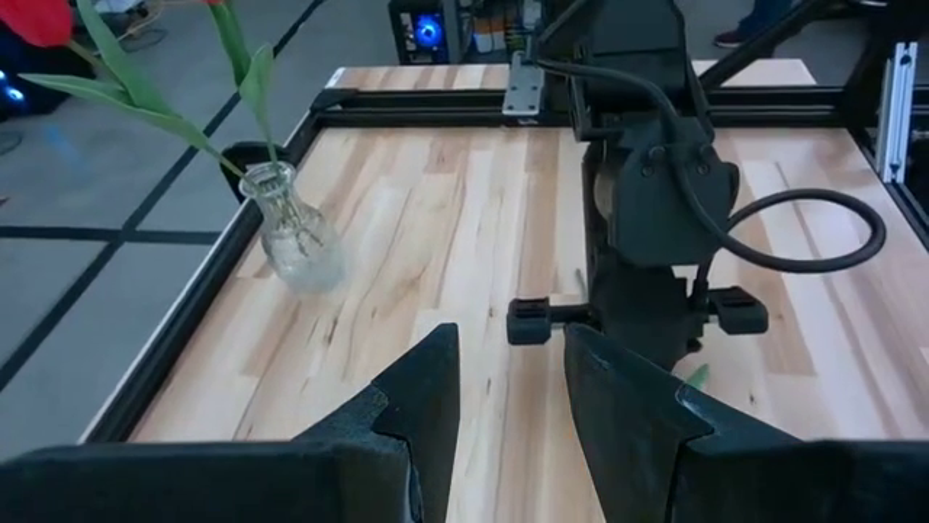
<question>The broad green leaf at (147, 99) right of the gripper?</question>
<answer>no</answer>
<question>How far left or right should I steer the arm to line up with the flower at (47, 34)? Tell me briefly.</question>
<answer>237 millimetres left to line up with the flower at (47, 34).</answer>
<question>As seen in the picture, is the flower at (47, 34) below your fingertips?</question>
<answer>No.</answer>
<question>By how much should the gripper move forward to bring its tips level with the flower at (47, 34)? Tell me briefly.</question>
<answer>Approximately 179 millimetres.</answer>
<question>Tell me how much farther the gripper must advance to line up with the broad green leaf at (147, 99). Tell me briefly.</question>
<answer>225 millimetres more.</answer>
